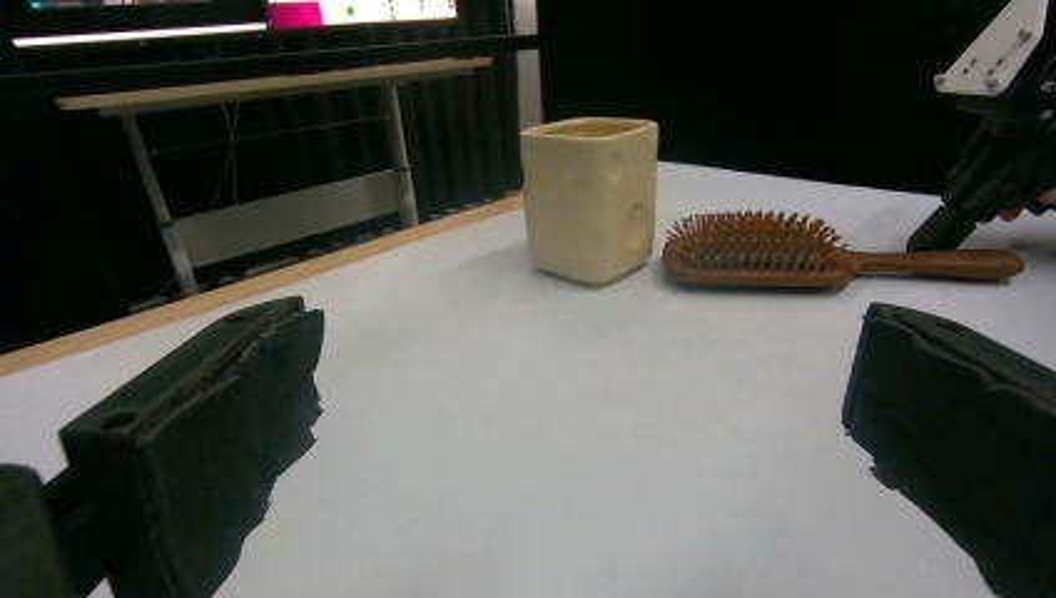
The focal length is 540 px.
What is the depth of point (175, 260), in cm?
151.9
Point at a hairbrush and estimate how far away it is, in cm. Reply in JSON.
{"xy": [798, 250], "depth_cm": 36.5}
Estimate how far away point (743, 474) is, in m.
0.230
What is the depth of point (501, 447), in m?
0.255
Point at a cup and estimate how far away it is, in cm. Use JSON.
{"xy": [591, 195], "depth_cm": 37.0}
